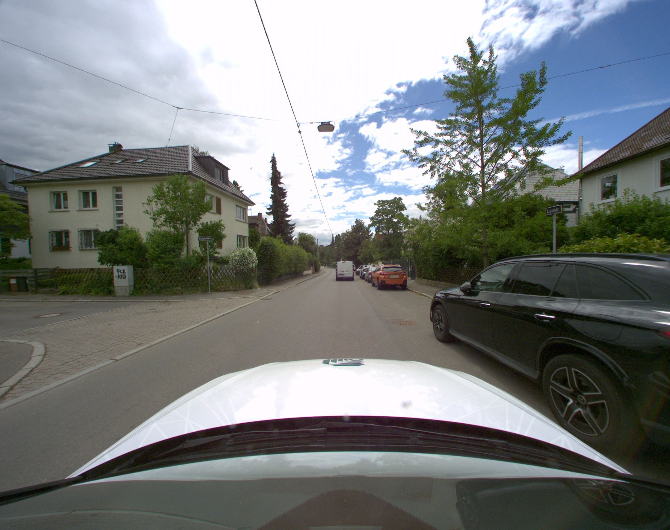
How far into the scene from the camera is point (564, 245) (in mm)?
7000

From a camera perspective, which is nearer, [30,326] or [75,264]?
[30,326]

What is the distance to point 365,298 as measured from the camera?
11544 millimetres

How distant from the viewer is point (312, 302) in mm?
10427

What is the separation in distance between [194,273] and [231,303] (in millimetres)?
3989

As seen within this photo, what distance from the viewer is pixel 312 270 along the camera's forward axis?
165 feet

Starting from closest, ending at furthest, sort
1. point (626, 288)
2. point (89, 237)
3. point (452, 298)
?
1. point (626, 288)
2. point (452, 298)
3. point (89, 237)

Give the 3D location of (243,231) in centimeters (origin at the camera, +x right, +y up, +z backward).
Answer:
(-930, 301, -2416)

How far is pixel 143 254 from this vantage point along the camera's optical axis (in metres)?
13.0

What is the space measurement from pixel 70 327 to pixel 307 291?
10.1m

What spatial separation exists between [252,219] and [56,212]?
31.7 meters

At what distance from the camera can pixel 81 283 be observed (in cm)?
1301

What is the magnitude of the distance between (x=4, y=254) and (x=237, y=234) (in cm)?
1545

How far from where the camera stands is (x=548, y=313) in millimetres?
2490

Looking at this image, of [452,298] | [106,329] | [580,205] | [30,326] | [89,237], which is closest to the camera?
[452,298]

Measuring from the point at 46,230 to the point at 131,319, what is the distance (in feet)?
57.9

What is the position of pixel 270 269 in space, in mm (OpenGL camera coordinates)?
(-5533, -456, -19977)

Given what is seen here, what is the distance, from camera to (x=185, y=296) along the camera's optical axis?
1198 centimetres

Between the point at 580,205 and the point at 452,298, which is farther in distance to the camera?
the point at 580,205

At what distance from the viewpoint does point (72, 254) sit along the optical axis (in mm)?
17452

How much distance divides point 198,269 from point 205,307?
14.9 feet

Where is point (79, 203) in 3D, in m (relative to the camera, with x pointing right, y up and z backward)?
(-18.10, 4.10, -17.43)
